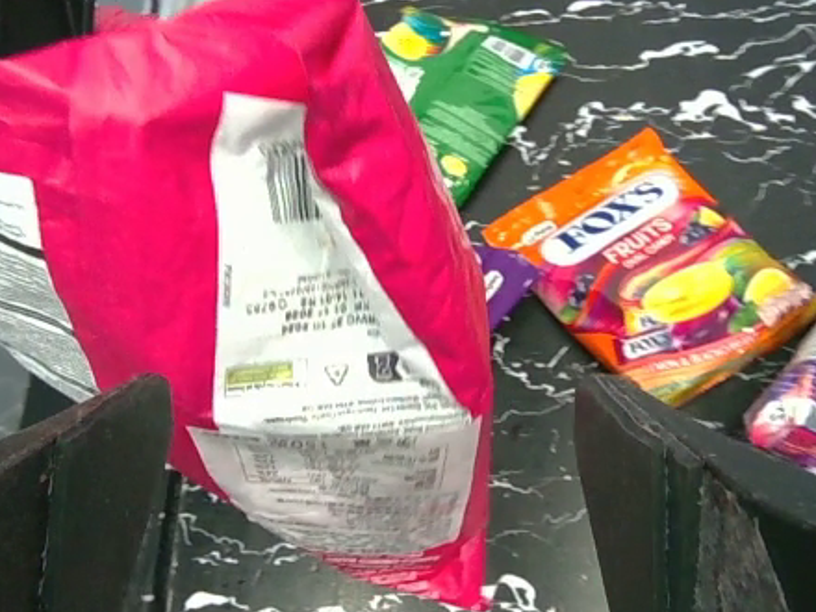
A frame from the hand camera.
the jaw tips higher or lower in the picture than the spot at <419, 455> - higher
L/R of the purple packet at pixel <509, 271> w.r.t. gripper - right
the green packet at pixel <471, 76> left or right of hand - right
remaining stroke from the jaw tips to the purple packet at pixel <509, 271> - 21.9 centimetres
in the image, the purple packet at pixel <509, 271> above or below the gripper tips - above
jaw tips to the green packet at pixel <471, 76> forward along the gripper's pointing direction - 37.5 centimetres
